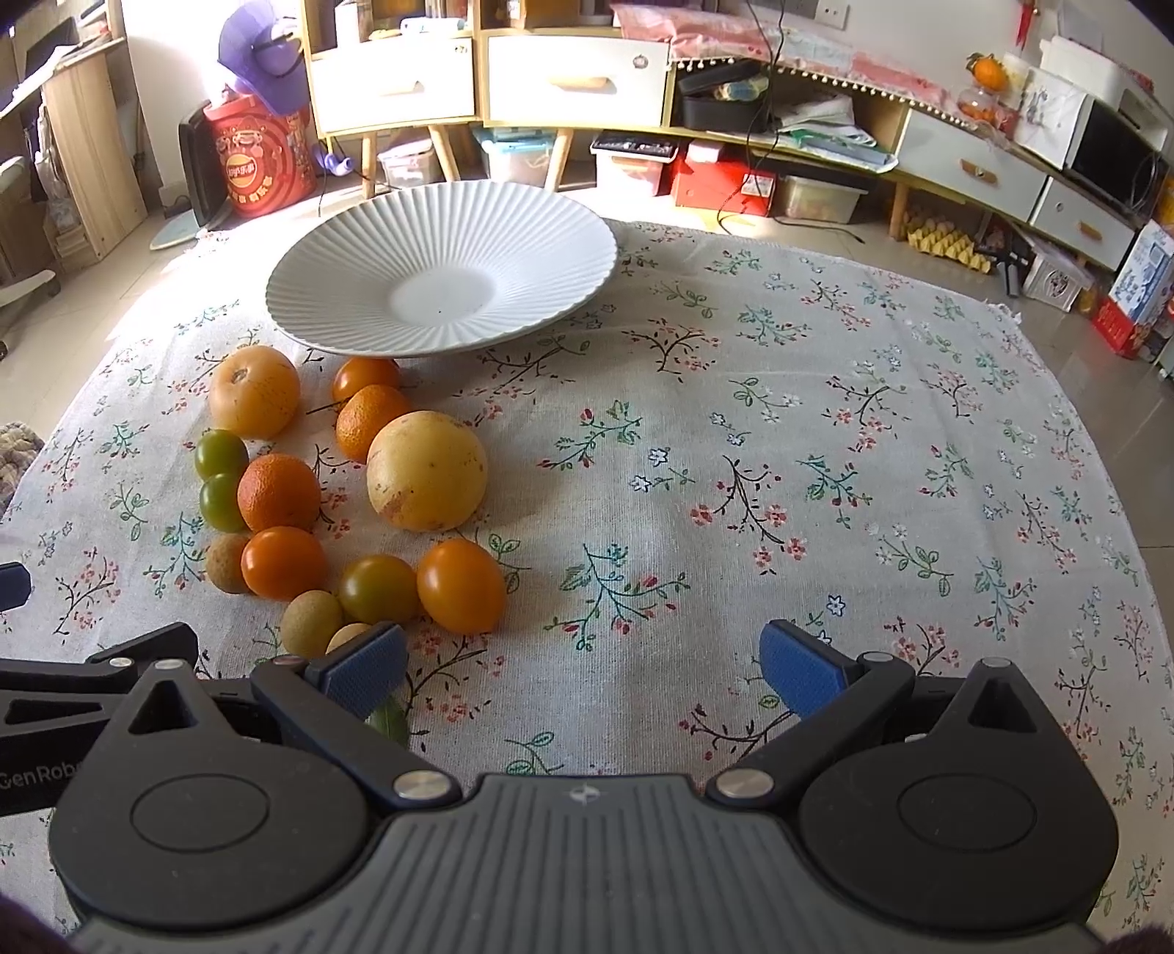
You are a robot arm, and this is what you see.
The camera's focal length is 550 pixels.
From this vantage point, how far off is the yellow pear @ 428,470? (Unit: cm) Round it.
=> 20
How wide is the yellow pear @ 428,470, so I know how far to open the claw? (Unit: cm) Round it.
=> 5
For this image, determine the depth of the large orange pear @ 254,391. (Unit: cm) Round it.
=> 22
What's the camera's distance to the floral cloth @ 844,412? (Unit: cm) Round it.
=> 28
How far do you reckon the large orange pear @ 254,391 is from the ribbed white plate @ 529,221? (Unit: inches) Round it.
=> 8
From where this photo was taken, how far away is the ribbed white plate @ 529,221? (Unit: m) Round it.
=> 0.33
